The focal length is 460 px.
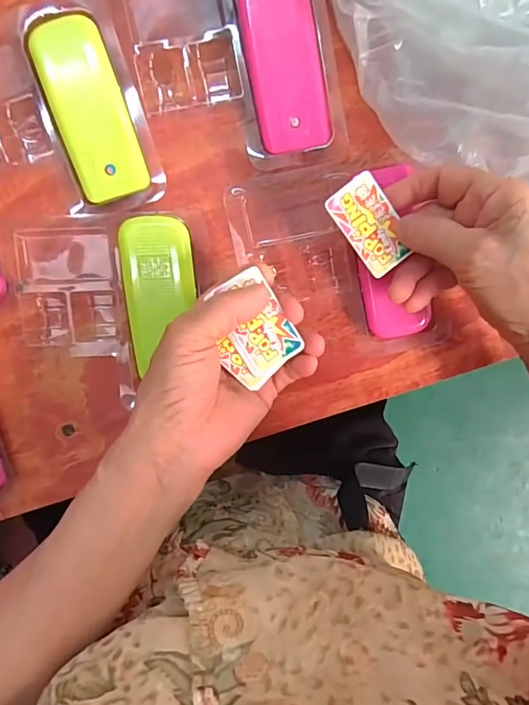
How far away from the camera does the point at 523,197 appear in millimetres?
218

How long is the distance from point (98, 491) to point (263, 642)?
11.2 centimetres

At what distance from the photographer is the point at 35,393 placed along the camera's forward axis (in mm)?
325

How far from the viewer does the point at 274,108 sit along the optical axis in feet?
0.97

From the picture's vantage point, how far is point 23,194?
320 millimetres

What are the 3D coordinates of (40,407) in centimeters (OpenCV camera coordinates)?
(-15.4, 3.8, 32.6)

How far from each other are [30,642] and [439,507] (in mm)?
967

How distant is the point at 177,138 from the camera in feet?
1.01

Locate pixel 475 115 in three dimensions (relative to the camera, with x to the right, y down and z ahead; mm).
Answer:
(119, -133, 257)

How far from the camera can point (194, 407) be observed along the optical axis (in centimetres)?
22.7

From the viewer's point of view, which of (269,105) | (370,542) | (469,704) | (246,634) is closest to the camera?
(469,704)

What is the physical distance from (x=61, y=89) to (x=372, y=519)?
1.287 ft

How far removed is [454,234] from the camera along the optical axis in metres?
0.23

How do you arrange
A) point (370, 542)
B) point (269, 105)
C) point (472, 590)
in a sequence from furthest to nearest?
point (472, 590) → point (370, 542) → point (269, 105)

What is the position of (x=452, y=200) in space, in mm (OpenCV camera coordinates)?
(101, -81, 244)

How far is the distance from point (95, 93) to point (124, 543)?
26.7cm

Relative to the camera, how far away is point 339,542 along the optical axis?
350mm

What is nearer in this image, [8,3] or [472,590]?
[8,3]

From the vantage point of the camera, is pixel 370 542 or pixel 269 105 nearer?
pixel 269 105

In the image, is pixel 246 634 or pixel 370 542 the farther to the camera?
pixel 370 542

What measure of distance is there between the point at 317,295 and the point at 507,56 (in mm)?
168

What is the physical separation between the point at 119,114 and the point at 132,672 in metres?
0.31

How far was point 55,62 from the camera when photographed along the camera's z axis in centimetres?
29.3
